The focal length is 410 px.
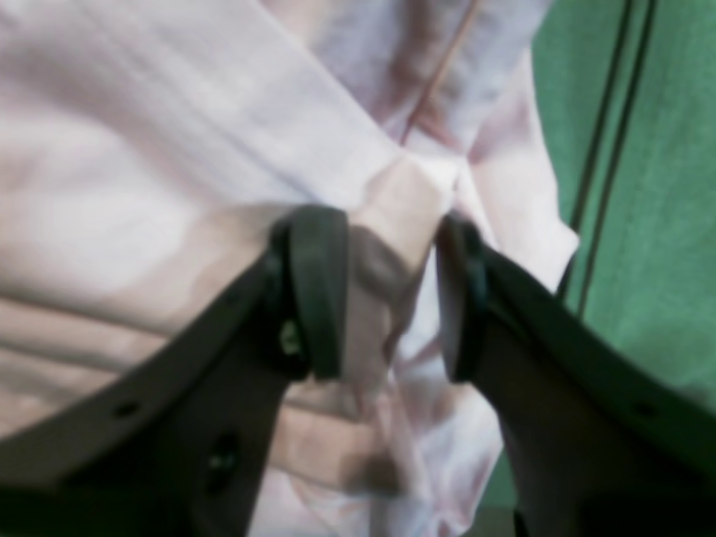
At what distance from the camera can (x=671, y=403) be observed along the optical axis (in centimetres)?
5.2

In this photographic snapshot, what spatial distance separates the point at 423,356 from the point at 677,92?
108mm

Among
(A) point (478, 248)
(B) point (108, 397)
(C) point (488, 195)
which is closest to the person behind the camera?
(B) point (108, 397)

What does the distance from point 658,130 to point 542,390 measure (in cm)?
9.9

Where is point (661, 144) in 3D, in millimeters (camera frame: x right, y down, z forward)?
(92, -38, 116)

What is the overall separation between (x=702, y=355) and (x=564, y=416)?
0.11m

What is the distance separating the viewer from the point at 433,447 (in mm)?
120

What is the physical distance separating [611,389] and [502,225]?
0.196ft

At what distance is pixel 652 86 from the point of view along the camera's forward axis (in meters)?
0.11

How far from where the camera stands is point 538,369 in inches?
2.61

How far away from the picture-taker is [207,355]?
6.9cm

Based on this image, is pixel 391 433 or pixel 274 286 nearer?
pixel 274 286

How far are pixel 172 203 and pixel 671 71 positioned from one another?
0.15 m

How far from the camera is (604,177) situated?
119 mm

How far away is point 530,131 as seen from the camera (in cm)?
11.0

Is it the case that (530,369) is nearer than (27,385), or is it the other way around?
(530,369)

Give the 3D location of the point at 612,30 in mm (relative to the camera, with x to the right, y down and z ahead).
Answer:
(73, -68, 111)

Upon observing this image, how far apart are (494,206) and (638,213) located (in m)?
0.05

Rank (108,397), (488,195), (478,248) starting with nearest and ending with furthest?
(108,397), (478,248), (488,195)

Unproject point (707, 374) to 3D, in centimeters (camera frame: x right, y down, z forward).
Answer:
(11.9, 3.6, 12.9)

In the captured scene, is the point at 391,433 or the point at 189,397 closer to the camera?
the point at 189,397

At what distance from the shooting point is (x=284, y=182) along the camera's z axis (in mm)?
108

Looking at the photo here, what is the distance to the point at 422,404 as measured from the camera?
117 millimetres
